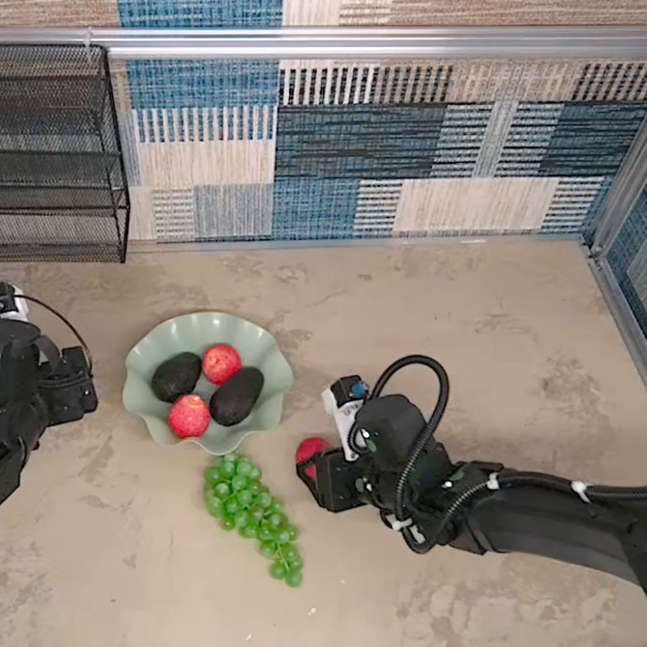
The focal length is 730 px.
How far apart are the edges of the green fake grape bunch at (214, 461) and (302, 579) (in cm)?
17.6
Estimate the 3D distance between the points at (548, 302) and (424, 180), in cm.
27.5
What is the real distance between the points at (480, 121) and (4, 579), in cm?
92.3
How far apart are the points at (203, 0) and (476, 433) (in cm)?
67.3
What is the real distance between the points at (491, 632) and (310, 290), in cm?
55.6
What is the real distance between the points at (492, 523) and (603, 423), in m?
0.48
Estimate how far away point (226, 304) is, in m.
1.16
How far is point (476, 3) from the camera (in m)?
0.95
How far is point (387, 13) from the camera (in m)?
0.96
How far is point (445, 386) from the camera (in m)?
0.75
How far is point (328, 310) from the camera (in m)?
1.15
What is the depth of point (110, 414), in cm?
103.3
